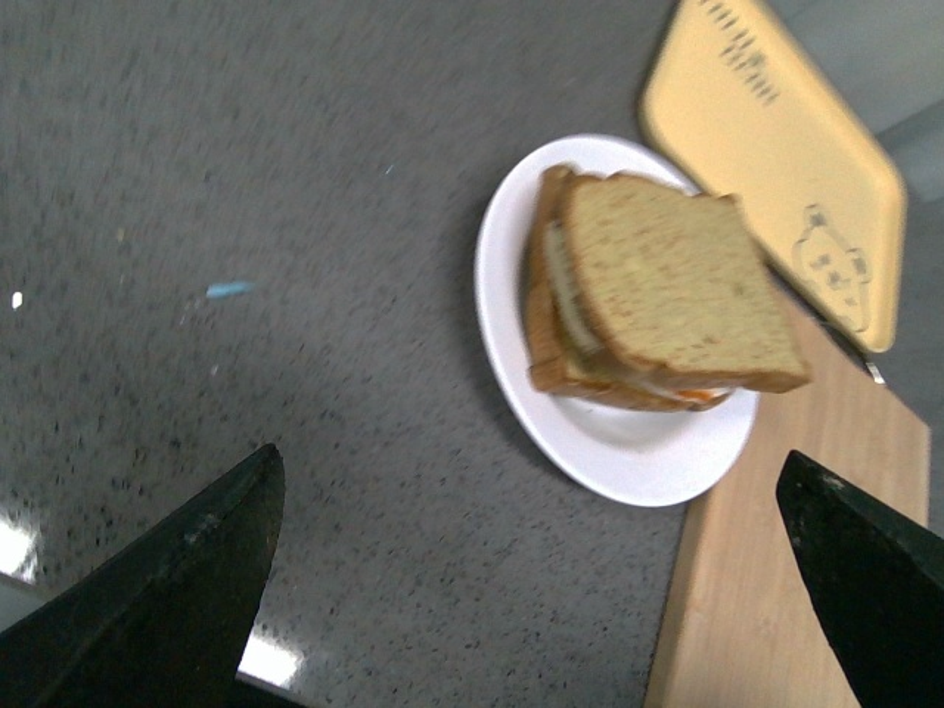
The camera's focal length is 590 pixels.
Operator: If a crop mistakenly cut the part of the bamboo cutting board at 742,642 out of the photo, which half was removed, right or left?
Robot: right
Operator: To look directly at the white plate at 637,457, should a person sharing the camera's viewpoint turn left or right?
Robot: right
